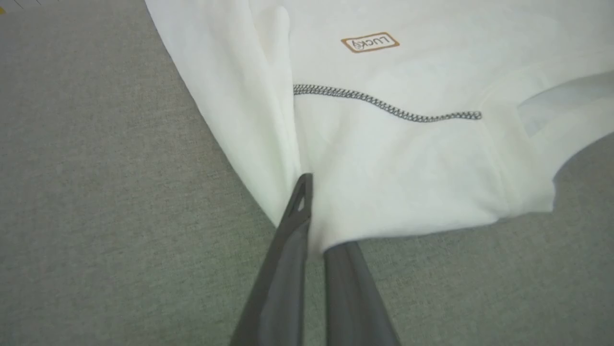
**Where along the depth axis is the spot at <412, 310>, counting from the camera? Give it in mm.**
123 mm

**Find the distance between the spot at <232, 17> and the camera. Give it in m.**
0.170 m

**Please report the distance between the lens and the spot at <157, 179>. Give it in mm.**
146 mm

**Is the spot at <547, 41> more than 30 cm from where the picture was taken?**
no

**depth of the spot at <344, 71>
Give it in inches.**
6.5 in

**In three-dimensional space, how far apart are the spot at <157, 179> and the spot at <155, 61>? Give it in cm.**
10.7 cm

